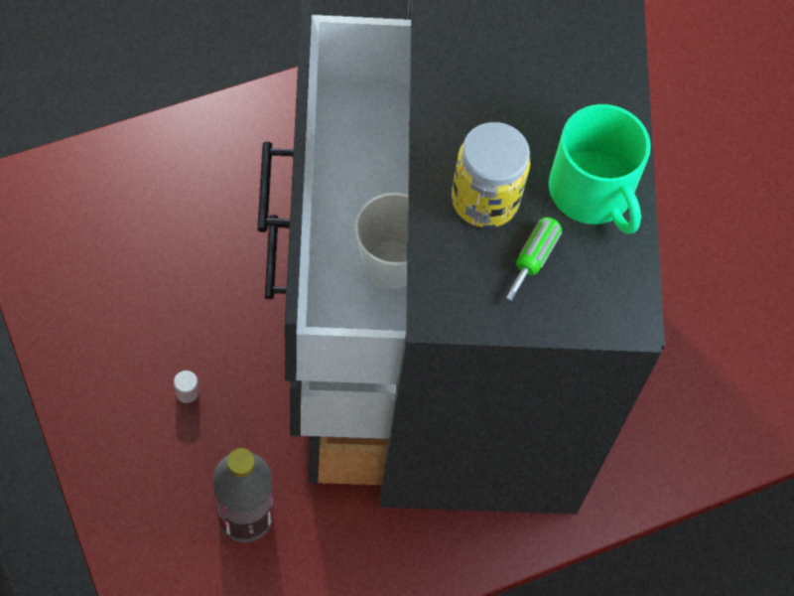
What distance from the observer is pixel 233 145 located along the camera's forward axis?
2224mm

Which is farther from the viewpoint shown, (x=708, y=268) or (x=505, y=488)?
(x=708, y=268)

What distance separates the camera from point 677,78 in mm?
2314

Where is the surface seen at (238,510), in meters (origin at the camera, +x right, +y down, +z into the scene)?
(-0.184, 0.246, 1.868)

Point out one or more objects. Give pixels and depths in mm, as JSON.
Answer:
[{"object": "cup", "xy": [384, 239], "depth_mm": 1771}, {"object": "screwdriver", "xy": [536, 251], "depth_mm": 1573}]

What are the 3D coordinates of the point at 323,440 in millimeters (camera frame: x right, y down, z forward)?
(-87, 168, 1903)

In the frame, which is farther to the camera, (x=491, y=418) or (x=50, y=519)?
(x=50, y=519)

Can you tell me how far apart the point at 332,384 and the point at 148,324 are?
0.339 m

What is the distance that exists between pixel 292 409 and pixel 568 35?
505mm

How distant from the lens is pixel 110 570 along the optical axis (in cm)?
195.9

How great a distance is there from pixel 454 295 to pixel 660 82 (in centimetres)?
85.9

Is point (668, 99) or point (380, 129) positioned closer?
point (380, 129)

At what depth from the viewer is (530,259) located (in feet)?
5.147

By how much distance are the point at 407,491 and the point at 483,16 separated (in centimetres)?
59.1

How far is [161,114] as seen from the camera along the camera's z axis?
7.342 feet

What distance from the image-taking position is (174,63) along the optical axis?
3.146 m

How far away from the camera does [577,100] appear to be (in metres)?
1.679

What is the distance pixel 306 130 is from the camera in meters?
1.678
